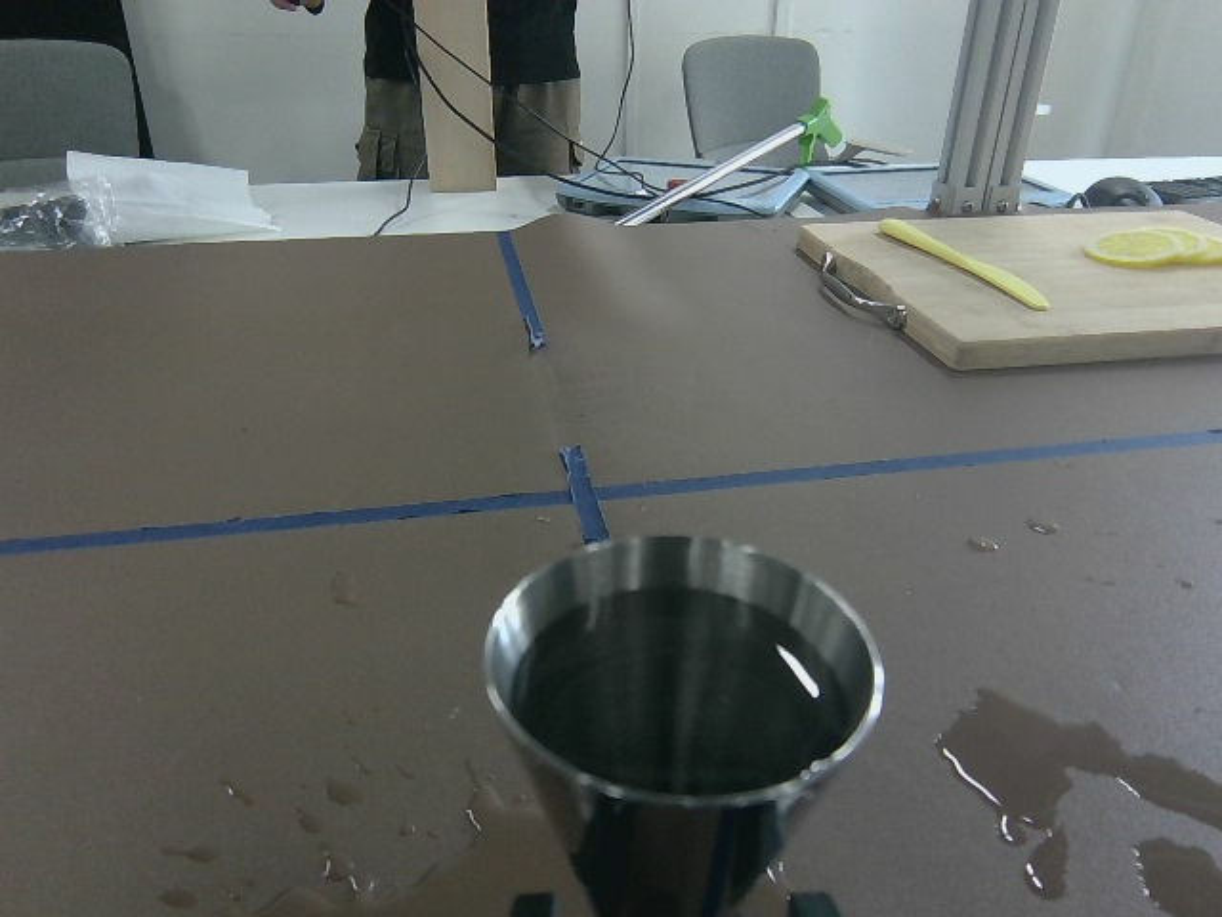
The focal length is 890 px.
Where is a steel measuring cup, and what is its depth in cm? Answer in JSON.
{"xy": [682, 767], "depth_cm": 15.0}
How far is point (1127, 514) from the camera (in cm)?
35.2
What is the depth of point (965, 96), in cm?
69.6
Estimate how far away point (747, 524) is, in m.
0.345
